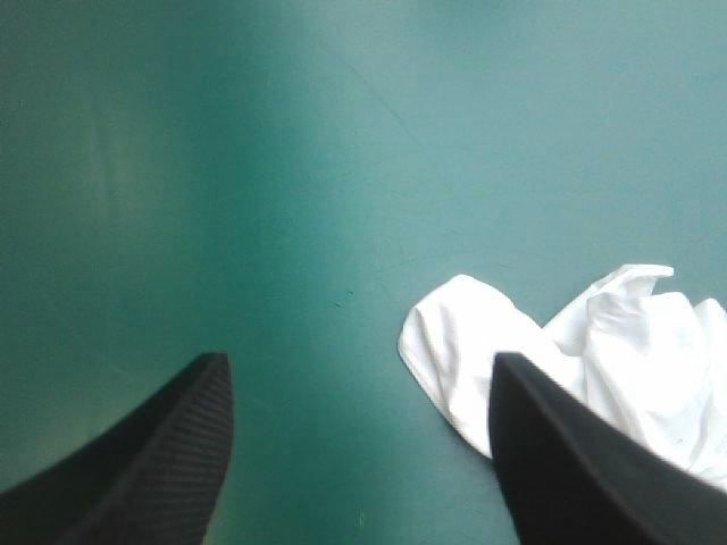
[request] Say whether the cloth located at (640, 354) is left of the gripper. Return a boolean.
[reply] False
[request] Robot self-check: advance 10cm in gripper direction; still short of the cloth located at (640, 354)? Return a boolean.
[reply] True
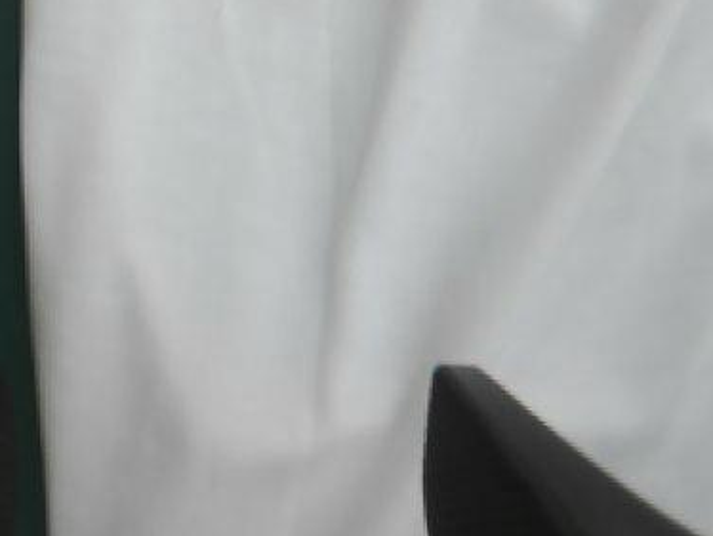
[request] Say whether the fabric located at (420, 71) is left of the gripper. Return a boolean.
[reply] False
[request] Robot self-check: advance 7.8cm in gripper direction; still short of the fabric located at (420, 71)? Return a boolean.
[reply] True
